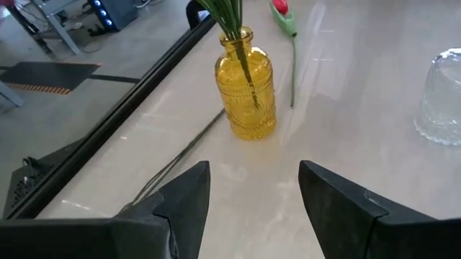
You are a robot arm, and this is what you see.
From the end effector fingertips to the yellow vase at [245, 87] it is 15 cm.
